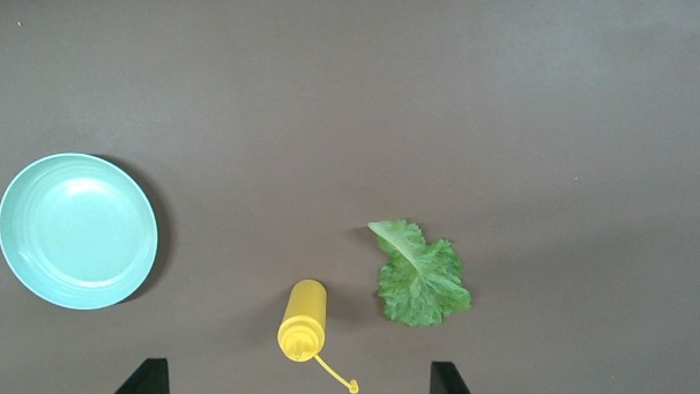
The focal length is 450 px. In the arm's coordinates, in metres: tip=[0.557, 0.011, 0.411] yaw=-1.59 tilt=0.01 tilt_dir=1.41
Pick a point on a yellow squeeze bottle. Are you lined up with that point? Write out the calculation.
Yellow squeeze bottle: pixel (300, 335)
Where the gripper would land: (326, 219)
Offset right in the picture ≈ -0.024 m
Offset up in the picture ≈ -0.095 m
Picture right, in the arm's axes = (cos(yaw), sin(yaw)) = (cos(-1.59), sin(-1.59)) = (-0.019, -1.000)
Picture up, in the arm's axes = (-sin(yaw), cos(yaw)) = (1.000, -0.019)
Move = offset right × picture right + offset up × picture up = -0.024 × (-0.019, -1.000) + (-0.095) × (1.000, -0.019) = (-0.095, 0.026) m
New position = tip + move = (0.557, 0.011) + (-0.095, 0.026) = (0.462, 0.037) m
Length of the move = √((-0.095)² + 0.026²) = 0.098 m
Lined up (within 0.02 m)? 0.098 ≥ 0.02, so no
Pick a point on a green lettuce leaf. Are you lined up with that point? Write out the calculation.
Green lettuce leaf: pixel (421, 289)
Where the gripper would land: (326, 219)
Offset right in the picture ≈ 0.120 m
Offset up in the picture ≈ -0.090 m
Picture right, in the arm's axes = (cos(yaw), sin(yaw)) = (cos(-1.59), sin(-1.59)) = (-0.019, -1.000)
Picture up, in the arm's axes = (-sin(yaw), cos(yaw)) = (1.000, -0.019)
Move = offset right × picture right + offset up × picture up = 0.120 × (-0.019, -1.000) + (-0.090) × (1.000, -0.019) = (-0.092, -0.118) m
New position = tip + move = (0.557, 0.011) + (-0.092, -0.118) = (0.465, -0.107) m
Length of the move = √((-0.092)² + (-0.118)²) = 0.150 m
Lined up (within 0.02 m)? 0.150 ≥ 0.02, so no
